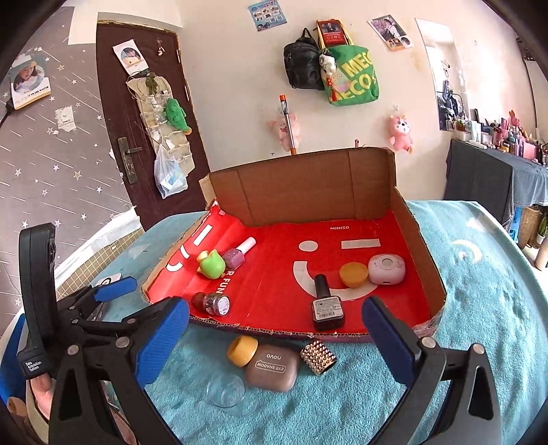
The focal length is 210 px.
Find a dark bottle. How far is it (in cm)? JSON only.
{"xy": [328, 314], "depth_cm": 20.3}
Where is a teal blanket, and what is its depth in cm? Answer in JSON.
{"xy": [301, 416], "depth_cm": 13.5}
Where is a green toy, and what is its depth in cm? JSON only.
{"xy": [175, 115], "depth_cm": 100.9}
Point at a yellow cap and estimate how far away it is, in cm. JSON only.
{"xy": [242, 350], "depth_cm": 18.5}
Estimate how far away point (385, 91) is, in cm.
94.0
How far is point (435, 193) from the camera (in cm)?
119.9
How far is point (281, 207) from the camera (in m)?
0.411
